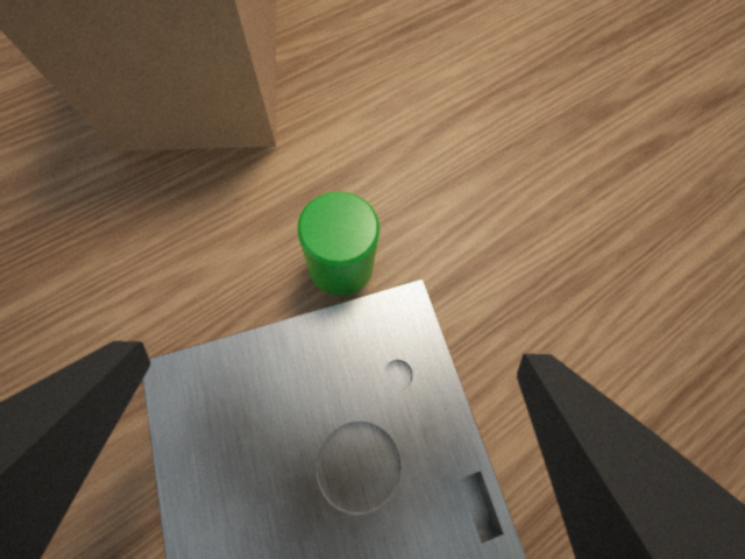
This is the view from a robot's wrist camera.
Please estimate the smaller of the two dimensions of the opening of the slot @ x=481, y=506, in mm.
9 millimeters
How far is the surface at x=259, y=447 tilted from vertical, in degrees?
90 degrees
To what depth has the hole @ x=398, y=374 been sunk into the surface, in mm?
4 millimeters
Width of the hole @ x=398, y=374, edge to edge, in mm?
12 millimeters
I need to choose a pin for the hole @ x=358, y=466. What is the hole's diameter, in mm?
31 millimeters
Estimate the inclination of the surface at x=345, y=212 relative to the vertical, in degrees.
90 degrees
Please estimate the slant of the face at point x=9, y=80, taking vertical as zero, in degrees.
90 degrees
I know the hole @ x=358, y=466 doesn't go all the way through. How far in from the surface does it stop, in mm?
4 millimeters
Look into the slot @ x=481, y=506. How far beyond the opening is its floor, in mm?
11 millimeters
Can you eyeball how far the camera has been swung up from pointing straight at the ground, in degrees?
19 degrees
